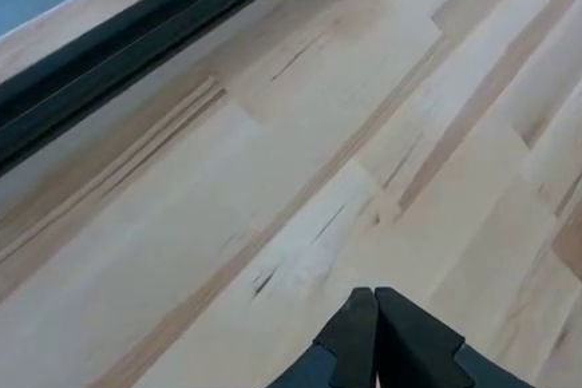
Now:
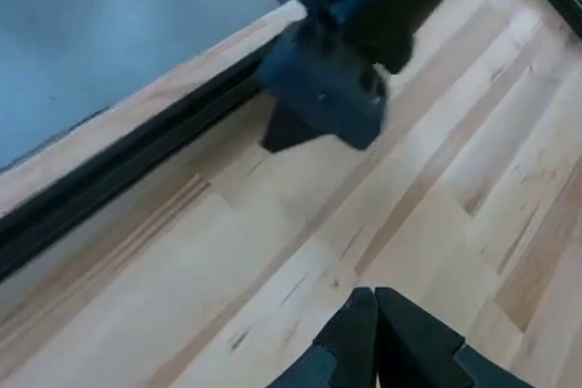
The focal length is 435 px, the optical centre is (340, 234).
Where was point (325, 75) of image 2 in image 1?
moved
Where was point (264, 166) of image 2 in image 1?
[291, 71]
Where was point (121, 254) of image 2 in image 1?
[116, 172]
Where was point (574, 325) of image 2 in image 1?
out of view
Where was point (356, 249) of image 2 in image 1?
[401, 179]
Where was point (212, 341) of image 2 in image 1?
[231, 283]
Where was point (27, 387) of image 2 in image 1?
[2, 333]
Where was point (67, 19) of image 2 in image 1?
out of view
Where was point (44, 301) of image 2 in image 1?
[20, 227]
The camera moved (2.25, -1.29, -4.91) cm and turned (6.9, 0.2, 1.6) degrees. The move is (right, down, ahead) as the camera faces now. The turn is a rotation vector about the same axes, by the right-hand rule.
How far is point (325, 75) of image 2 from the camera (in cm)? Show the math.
Same point in image 1: it moved, so can't triangulate
Depth ≈ 16.7 cm
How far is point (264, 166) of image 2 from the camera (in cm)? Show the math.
Same point in image 1: (291, 71)
Lens distortion: small
With the camera's turn undone = (291, 71) rotated by (-6.9, -0.2, -1.6) degrees = (288, 130)
Parallax in y = 130 − 166 = -36 px
Pixels from centre = 130 − 234 = -104 px
Depth = (focal length × move down − pixels from centre × move ahead) / parallax = (435 × (-1.29) − (-104) × (-4.91)) / (-36) = (-561.15 − 510.64) / (-36) = -1071.79 / (-36) = 29.8 cm
